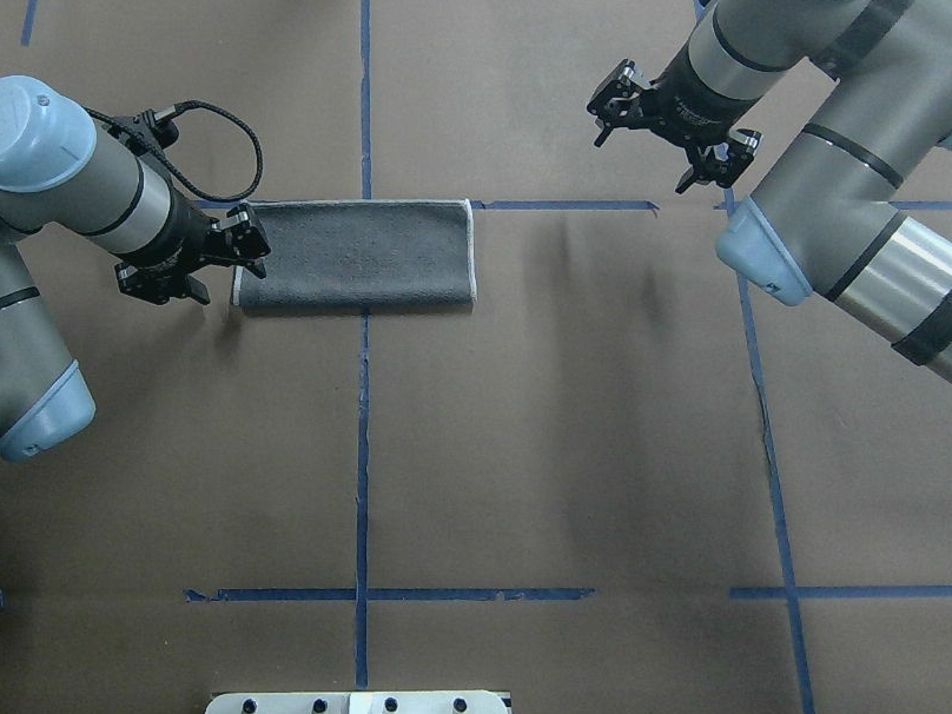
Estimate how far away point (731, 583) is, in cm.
76.2
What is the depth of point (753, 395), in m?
0.825
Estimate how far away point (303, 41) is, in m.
0.977
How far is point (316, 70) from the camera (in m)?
0.965
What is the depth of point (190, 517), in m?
0.783
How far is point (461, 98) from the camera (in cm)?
94.5
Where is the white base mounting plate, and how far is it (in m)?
(289, 708), 0.706 m
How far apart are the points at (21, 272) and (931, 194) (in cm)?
92.2
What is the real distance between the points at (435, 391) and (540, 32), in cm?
46.0
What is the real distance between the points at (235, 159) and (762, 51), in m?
0.548
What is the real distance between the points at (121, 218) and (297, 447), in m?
0.300
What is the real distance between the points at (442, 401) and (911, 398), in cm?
47.0
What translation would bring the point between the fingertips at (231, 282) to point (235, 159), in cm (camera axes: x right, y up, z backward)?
-1.2, 13.9, -8.5
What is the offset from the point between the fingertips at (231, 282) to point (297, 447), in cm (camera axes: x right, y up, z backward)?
7.0, -16.2, 2.9
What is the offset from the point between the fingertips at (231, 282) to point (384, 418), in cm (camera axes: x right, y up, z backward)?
15.5, -13.6, 1.7
